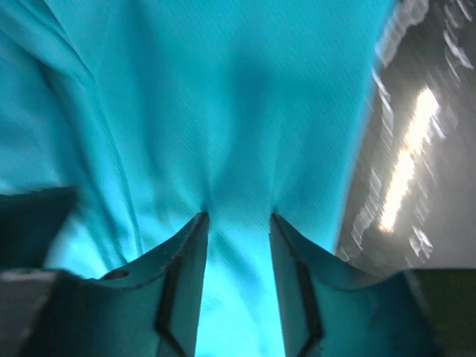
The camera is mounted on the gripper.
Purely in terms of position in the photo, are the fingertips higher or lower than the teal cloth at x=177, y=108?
lower
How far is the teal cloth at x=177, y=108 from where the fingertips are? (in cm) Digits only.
6.2
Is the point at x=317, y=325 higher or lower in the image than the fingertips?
lower
